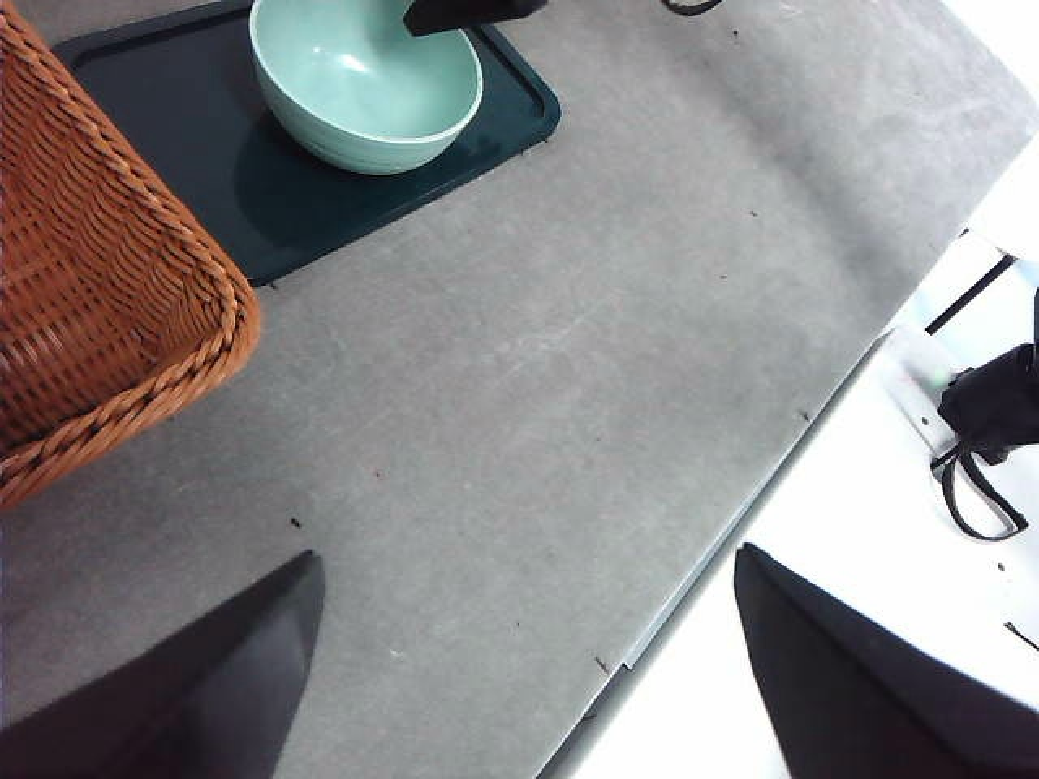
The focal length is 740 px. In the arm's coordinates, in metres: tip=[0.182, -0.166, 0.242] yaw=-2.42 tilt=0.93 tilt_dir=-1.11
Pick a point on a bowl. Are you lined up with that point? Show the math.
Bowl: pixel (366, 80)
Where the gripper would land, going straight down: (362, 721)
Offset right in the picture ≈ -0.039 m
Offset up in the picture ≈ 0.351 m
Picture right, in the arm's axes = (cos(yaw), sin(yaw)) = (cos(-2.42), sin(-2.42)) = (-0.751, -0.661)
Picture up, in the arm's axes = (-sin(yaw), cos(yaw)) = (0.661, -0.751)
Move = offset right × picture right + offset up × picture up = -0.039 × (-0.751, -0.661) + 0.351 × (0.661, -0.751) = (0.261, -0.238) m
Goal = tip + move = (0.182, -0.166) + (0.261, -0.238) = (0.443, -0.404) m
Length of the move = √(0.261² + (-0.238)²) = 0.353 m
Lined up (within 0.02 m)? 0.353 ≥ 0.02, so no
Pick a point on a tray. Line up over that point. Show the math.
Tray: pixel (262, 179)
Where the gripper would land, going straight down: (362, 721)
Offset right in the picture ≈ -0.084 m
Offset up in the picture ≈ 0.262 m
Picture right, in the arm's axes = (cos(yaw), sin(yaw)) = (cos(-2.42), sin(-2.42)) = (-0.751, -0.661)
Picture up, in the arm's axes = (-sin(yaw), cos(yaw)) = (0.661, -0.751)
Move = offset right × picture right + offset up × picture up = -0.084 × (-0.751, -0.661) + 0.262 × (0.661, -0.751) = (0.236, -0.141) m
Goal = tip + move = (0.182, -0.166) + (0.236, -0.141) = (0.418, -0.307) m
Length of the move = √(0.236² + (-0.141)²) = 0.275 m
Lined up already (within 0.02 m)? 0.275 ≥ 0.02, so no
